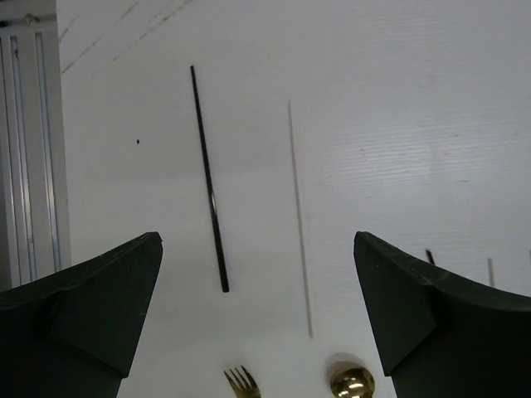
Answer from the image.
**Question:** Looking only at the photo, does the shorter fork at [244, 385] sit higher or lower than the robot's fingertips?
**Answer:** Lower

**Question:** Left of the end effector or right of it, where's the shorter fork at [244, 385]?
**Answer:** Left

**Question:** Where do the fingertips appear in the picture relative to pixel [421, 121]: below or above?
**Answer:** Below

